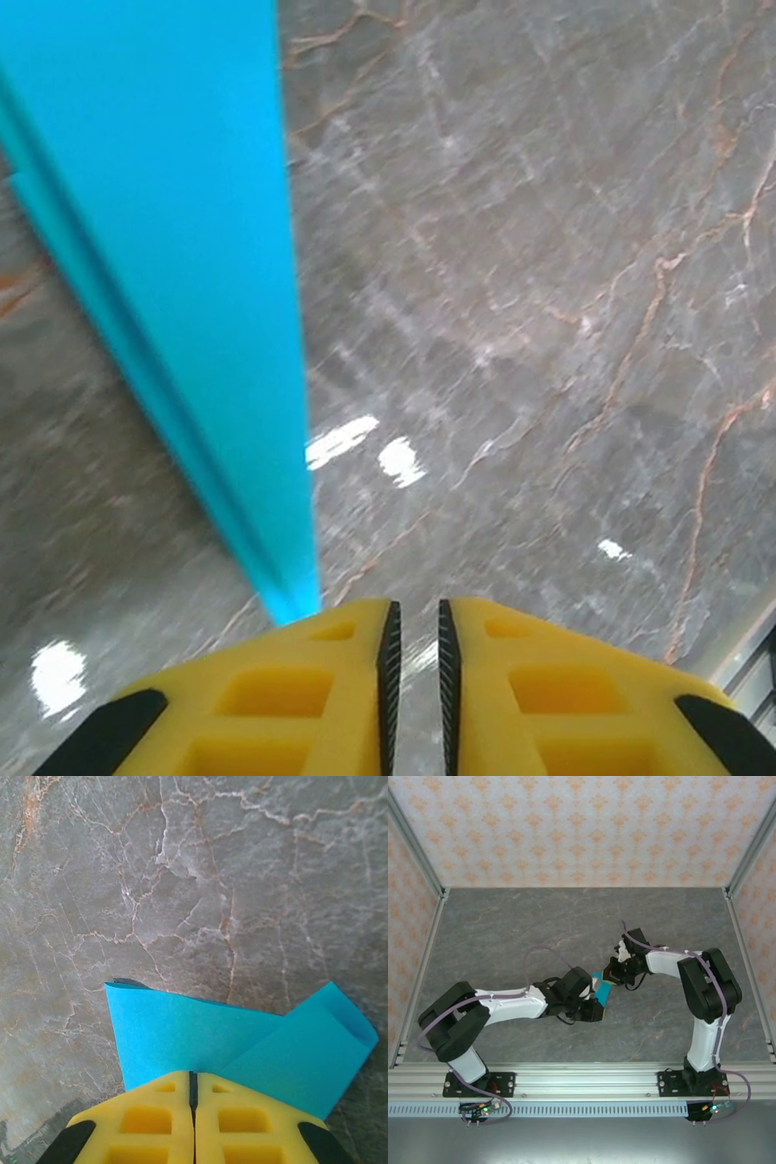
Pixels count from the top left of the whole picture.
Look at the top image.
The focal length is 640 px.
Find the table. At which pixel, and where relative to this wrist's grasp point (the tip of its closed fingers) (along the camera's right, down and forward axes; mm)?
[629,243], offset (60, -73, 73)

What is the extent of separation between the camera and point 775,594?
250mm

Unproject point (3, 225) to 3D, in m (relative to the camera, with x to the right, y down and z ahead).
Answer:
(-0.053, -0.023, 0.090)

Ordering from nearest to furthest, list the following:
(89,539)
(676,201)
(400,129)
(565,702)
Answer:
(565,702)
(89,539)
(400,129)
(676,201)

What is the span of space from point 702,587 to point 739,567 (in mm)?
25

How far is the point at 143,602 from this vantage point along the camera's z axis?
0.355ft

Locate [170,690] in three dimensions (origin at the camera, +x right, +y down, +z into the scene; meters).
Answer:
(-0.022, 0.031, 0.065)

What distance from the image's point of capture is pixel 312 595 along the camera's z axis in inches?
4.98

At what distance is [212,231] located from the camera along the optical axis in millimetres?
105

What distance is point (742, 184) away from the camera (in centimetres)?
19.3

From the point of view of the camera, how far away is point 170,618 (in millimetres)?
111

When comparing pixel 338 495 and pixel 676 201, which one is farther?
pixel 676 201

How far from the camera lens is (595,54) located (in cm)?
14.9

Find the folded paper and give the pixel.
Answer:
[179,243]

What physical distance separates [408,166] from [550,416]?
0.071 metres

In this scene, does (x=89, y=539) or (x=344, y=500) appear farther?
(x=344, y=500)

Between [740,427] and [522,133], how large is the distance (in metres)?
0.137

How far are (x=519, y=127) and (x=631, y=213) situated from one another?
0.147 feet

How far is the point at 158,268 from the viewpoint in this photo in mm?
101
